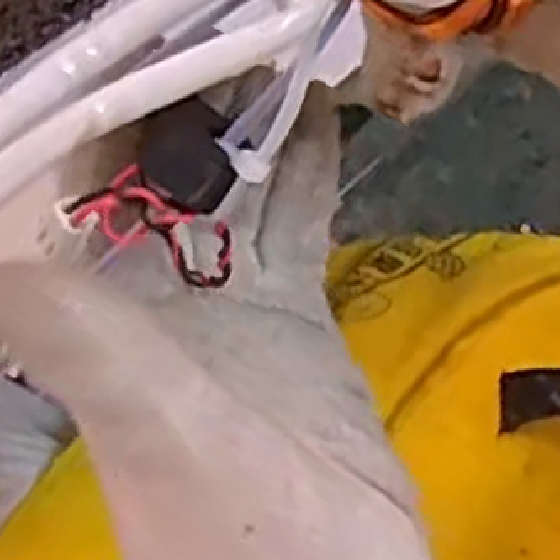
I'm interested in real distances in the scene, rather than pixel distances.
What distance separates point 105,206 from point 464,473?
26.7 cm

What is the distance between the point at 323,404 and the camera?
301 mm

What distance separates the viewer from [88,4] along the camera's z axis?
52.1 centimetres

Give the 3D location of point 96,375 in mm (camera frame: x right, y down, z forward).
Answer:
(-36, 19, 242)

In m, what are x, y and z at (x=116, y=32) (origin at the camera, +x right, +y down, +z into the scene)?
(-0.034, -0.052, 0.253)

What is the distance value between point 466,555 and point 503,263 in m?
0.16

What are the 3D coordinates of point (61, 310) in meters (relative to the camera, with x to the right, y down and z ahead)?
(-0.043, 0.006, 0.239)

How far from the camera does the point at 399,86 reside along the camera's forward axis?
11.50 inches

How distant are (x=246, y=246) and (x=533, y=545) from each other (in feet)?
0.69

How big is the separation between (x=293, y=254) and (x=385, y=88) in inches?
2.23

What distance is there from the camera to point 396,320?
1.803 ft

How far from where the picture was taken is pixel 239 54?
253mm

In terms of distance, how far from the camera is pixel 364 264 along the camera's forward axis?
60.3 cm

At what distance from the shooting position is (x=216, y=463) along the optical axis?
0.820 feet

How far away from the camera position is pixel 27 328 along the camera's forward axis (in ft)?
0.79

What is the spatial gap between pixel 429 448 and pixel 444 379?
34 millimetres

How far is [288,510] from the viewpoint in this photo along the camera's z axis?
0.851 feet
